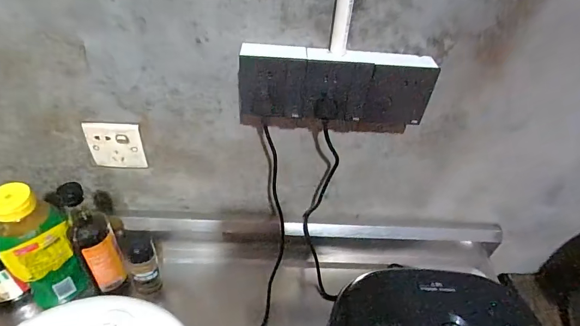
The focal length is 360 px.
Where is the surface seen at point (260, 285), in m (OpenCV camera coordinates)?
(-0.061, 0.258, 0.769)

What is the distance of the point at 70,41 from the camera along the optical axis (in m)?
0.482

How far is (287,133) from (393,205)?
27.2 cm

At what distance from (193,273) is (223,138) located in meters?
0.314

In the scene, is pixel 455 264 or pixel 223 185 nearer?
pixel 223 185

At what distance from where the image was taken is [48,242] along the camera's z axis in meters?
0.562

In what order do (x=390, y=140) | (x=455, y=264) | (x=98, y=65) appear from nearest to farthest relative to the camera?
(x=98, y=65) → (x=390, y=140) → (x=455, y=264)

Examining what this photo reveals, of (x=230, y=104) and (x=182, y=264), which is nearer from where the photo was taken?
(x=230, y=104)

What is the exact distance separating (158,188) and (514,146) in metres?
0.657

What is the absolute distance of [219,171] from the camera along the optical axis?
0.657 m

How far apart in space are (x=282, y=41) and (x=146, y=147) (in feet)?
0.946

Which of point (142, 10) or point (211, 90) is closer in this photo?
point (142, 10)

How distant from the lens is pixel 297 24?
471 millimetres

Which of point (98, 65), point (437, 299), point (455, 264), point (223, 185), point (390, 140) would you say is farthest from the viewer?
point (455, 264)

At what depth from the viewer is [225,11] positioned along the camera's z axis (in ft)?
1.497

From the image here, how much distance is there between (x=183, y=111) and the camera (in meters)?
0.558

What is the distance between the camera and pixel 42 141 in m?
0.600

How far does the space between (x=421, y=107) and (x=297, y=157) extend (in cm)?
22.0

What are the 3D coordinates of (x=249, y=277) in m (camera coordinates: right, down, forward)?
(-0.086, 0.242, 0.769)

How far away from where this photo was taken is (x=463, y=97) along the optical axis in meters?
0.546

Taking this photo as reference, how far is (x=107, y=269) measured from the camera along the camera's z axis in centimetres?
61.2

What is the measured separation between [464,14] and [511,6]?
0.176ft

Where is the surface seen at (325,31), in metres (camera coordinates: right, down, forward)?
(0.047, -0.172, 0.477)
